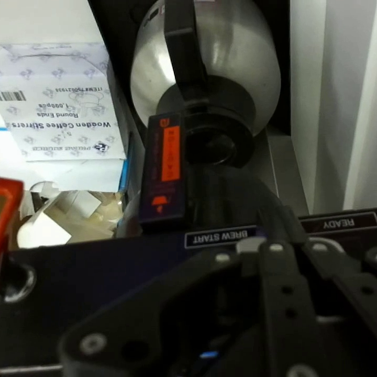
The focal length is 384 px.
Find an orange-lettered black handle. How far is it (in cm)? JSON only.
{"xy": [165, 167], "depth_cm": 21.3}
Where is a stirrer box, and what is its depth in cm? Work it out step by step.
Pixel: (57, 110)
Edges: (52, 43), (54, 160)
Apparent size = √((54 − 52)² + (160 − 43)²) = 117 px
Actual size ≈ 16.0 cm
Distance = focal length × actual size / apparent size = 384 × 16.0 / 117 = 52.5 cm
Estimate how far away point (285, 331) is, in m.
0.08
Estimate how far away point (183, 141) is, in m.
0.22
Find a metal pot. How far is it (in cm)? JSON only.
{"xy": [228, 47], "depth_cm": 38.2}
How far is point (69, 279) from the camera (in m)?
0.19
